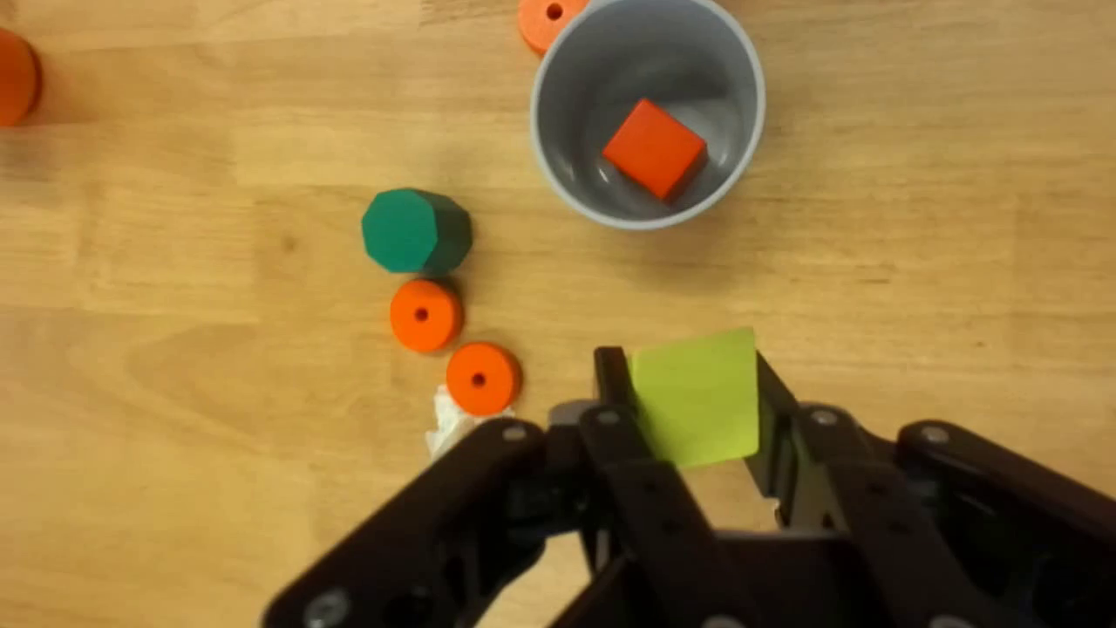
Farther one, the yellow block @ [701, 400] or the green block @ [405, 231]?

The green block.

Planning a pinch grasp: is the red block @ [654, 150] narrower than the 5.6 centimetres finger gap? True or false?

True.

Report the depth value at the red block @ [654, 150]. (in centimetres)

25.6 centimetres.

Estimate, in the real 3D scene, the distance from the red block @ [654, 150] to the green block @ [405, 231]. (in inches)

4.5 inches.

